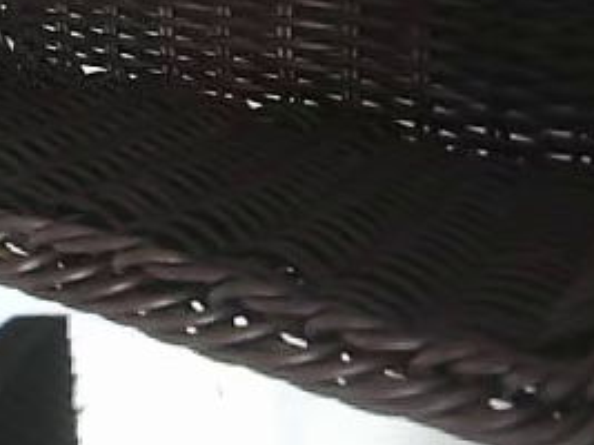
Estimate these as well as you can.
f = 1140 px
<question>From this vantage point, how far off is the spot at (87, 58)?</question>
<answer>roughly 36.8 centimeters</answer>
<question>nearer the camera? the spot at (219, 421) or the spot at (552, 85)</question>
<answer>the spot at (552, 85)</answer>
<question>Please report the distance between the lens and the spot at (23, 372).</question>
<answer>roughly 11.0 centimeters</answer>
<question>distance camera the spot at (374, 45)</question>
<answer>roughly 31.3 centimeters</answer>
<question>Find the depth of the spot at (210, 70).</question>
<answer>roughly 34.1 centimeters</answer>
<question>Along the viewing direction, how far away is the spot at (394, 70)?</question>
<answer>roughly 31.0 centimeters</answer>
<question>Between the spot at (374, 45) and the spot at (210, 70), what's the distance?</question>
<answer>roughly 5.5 centimeters</answer>
